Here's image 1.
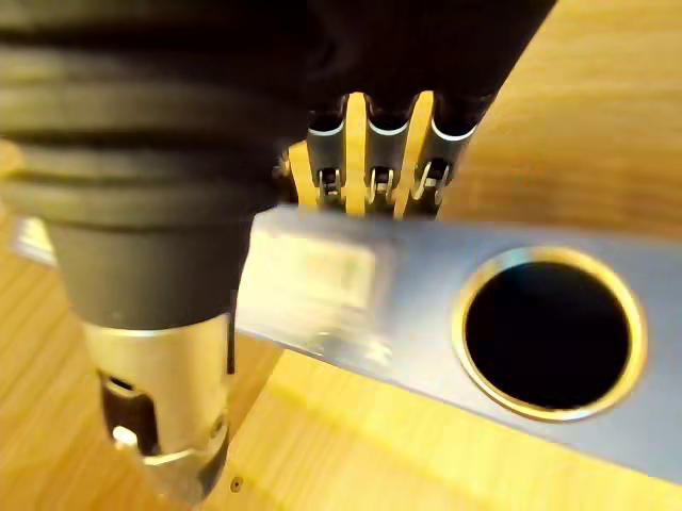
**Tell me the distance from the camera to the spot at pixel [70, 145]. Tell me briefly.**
4.9 cm or so.

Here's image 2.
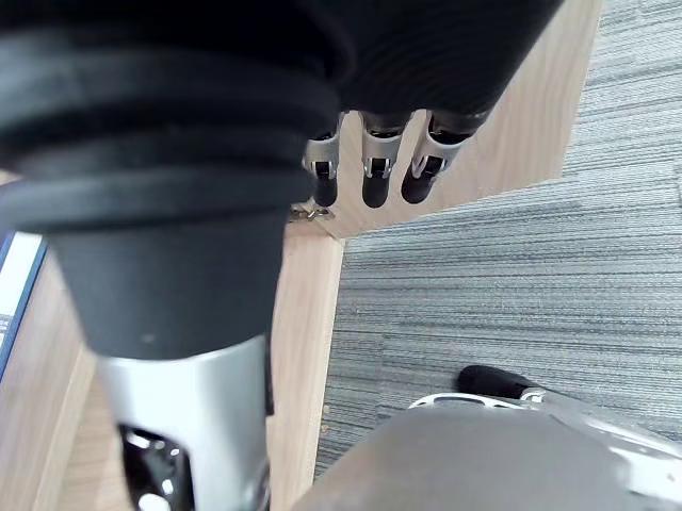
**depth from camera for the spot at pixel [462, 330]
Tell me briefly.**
Depth: 61.0 cm.

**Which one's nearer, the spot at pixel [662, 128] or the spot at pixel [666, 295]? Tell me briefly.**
Looks like the spot at pixel [666, 295].

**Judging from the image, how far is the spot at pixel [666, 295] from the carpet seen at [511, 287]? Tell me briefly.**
Just about 21.6 cm.

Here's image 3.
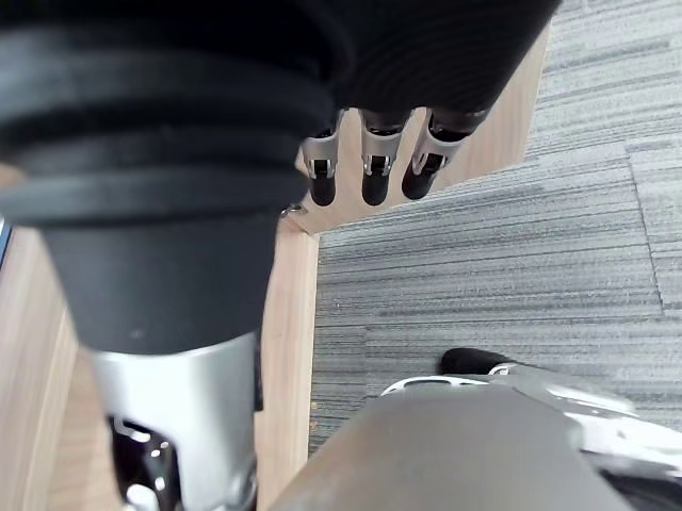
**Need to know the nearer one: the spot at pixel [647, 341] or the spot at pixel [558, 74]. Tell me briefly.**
The spot at pixel [647, 341] is the nearer one.

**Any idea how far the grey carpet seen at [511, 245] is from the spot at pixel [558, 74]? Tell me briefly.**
About 39.6 cm.

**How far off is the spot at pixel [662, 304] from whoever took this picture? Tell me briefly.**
It's about 49.8 cm away.

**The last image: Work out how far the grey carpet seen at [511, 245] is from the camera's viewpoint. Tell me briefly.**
It's about 61.1 cm away.

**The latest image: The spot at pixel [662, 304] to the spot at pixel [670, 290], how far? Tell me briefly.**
My estimate is 2.7 cm.

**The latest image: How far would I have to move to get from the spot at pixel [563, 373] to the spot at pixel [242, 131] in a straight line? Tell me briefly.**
63.8 cm or so.

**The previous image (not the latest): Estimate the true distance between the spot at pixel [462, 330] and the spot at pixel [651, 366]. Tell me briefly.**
Roughly 27.2 cm.

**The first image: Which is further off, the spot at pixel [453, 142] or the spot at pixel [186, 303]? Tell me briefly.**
The more distant is the spot at pixel [453, 142].

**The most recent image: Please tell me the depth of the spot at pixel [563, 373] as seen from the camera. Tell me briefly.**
52.4 cm, roughly.

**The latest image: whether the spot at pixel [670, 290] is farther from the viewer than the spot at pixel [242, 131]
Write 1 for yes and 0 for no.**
1

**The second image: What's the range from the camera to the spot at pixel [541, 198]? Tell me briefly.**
Around 62.4 cm.

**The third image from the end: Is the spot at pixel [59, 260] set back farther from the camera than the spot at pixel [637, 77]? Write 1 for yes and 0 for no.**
0

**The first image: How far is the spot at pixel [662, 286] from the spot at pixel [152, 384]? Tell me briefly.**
Just about 12.6 cm.

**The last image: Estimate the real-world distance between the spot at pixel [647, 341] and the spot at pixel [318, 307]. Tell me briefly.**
They're about 57.6 cm apart.

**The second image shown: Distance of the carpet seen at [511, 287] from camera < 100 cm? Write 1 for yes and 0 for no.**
1

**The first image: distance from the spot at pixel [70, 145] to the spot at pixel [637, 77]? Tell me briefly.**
Somewhere around 22.7 cm.

